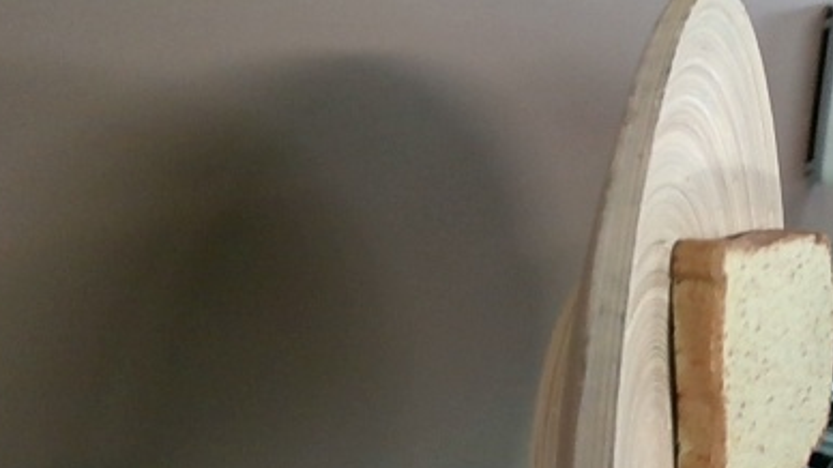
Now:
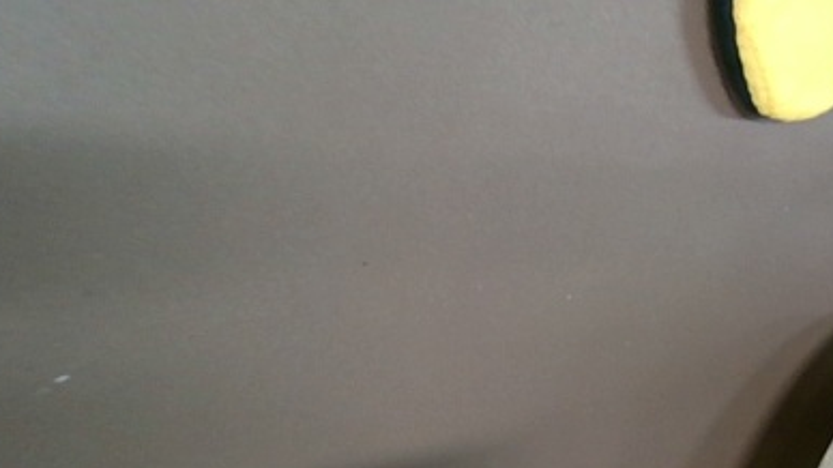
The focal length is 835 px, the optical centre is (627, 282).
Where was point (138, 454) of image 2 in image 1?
out of view
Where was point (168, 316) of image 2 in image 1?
out of view
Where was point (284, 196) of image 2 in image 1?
out of view
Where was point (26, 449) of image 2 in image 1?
out of view
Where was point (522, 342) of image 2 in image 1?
out of view
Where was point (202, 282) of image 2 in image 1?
out of view
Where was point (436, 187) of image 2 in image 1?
out of view
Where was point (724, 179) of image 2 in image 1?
out of view
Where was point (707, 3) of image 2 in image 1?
out of view
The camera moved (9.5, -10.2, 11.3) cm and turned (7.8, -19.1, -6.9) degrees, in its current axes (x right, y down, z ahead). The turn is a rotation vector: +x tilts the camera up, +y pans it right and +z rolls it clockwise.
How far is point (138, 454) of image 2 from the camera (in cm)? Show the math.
Same point in image 1: out of view, so can't triangulate
Depth ~ 17.0 cm
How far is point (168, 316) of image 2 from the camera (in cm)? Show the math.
Same point in image 1: out of view, so can't triangulate
Depth ~ 16.9 cm
